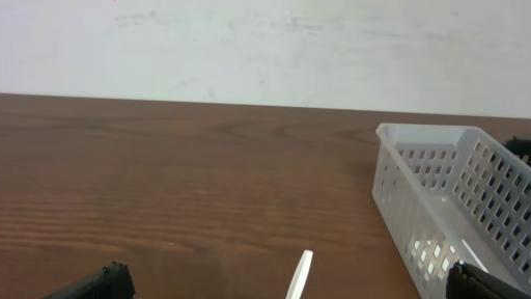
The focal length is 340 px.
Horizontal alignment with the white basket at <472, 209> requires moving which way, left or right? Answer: right
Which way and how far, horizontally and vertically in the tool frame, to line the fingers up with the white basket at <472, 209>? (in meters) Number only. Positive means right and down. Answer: 0.213, 0.145
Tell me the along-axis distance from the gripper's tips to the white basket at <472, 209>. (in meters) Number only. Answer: 0.251
